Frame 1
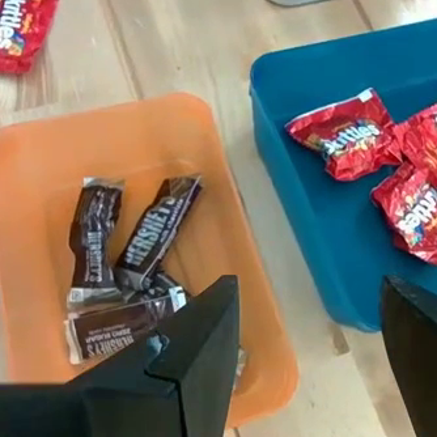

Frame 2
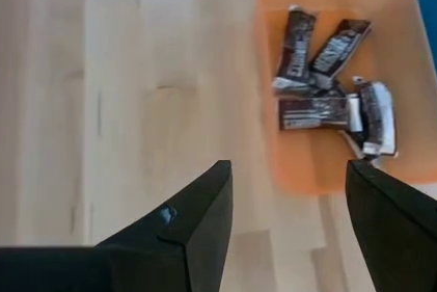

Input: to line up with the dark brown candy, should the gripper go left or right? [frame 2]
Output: right
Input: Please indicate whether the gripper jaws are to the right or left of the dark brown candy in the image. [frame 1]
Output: right
